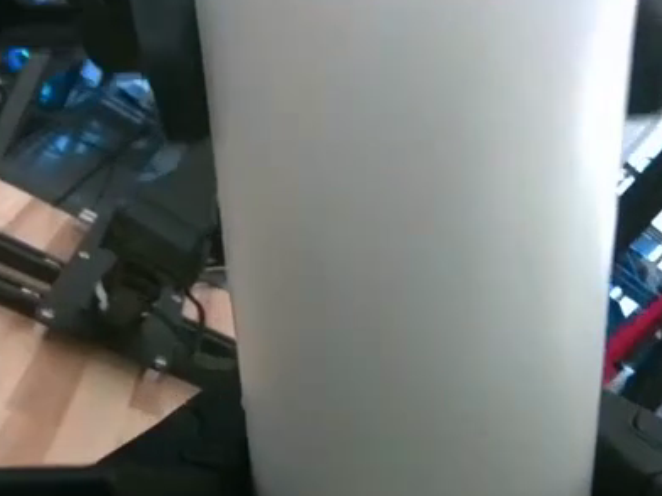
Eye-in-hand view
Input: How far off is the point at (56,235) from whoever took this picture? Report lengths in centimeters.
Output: Roughly 60.9 cm.
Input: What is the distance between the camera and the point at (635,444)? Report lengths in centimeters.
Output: 6.3 cm from the camera.
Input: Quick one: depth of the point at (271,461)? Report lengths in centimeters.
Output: Approximately 6.7 cm.
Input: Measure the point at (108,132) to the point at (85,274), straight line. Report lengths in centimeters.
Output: ~196.7 cm
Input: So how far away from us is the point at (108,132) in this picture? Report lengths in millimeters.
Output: Somewhere near 2316 mm.
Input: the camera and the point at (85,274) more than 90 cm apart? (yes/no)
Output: no
